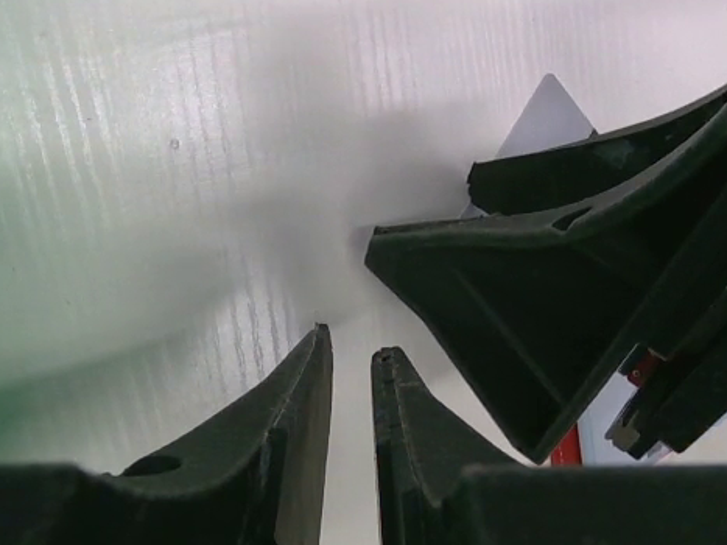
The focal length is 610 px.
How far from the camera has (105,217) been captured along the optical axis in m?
0.169

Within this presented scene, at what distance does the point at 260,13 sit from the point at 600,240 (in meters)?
0.124

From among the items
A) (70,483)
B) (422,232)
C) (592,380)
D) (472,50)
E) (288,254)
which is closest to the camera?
(70,483)

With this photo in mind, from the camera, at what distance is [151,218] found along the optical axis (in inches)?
6.91

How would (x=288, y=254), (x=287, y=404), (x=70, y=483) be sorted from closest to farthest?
(x=70, y=483), (x=287, y=404), (x=288, y=254)

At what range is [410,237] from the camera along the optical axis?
0.563 feet

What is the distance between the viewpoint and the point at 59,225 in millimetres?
164

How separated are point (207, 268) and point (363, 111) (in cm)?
7.3

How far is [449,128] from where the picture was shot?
22.3cm

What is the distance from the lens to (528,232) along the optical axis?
0.137 meters

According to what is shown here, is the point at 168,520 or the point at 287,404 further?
the point at 287,404

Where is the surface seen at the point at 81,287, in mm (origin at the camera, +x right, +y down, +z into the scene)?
(-77, 4, 168)

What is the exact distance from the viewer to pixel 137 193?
173 millimetres

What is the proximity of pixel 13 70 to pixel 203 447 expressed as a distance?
123 mm

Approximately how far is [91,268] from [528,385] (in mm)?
123

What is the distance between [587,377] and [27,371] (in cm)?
14.4

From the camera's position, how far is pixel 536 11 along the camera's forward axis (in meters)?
0.238

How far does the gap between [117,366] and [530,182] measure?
144mm

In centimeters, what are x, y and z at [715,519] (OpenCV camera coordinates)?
(1.9, 1.3, 3.1)

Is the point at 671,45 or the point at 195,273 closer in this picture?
the point at 195,273

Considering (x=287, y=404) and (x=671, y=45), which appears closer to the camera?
(x=287, y=404)

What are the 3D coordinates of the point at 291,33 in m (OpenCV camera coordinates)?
(-0.022, -0.074, 0.190)

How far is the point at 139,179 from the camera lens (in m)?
0.173
